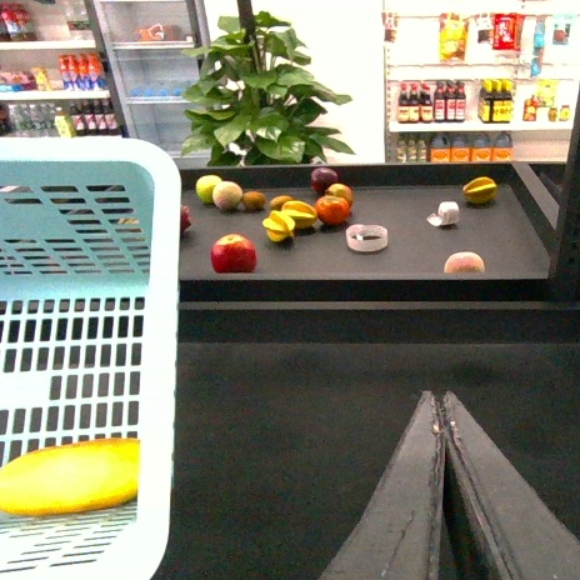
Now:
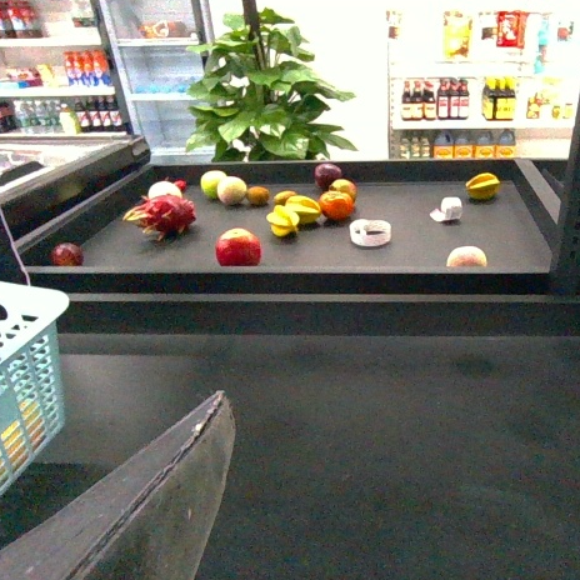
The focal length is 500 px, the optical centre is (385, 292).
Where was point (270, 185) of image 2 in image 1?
[266, 190]
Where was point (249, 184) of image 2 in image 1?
[245, 188]
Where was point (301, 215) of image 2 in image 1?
[297, 220]
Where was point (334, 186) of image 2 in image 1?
[330, 191]
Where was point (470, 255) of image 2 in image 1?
[468, 261]
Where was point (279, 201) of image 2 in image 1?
[275, 206]
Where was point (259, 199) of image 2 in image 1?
[255, 204]
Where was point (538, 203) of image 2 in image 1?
[535, 207]
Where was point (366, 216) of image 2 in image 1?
[363, 221]
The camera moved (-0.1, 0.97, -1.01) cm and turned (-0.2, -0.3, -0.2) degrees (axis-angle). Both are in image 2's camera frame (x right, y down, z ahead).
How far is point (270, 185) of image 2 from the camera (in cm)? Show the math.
Match in image 1: (266, 190)
Lens distortion: small
Corrected for the turn = (266, 190) rotated by (0.2, 0.3, 0.2) degrees = (269, 188)
Parallax in y = 188 − 185 = 3 px, too small to triangulate
Depth ≈ 160.4 cm
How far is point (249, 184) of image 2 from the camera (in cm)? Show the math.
Match in image 1: (245, 188)
Lens distortion: small
Corrected for the turn = (245, 188) rotated by (0.2, 0.3, 0.2) degrees = (248, 186)
Parallax in y = 186 − 184 = 2 px, too small to triangulate
Depth ≈ 162.9 cm
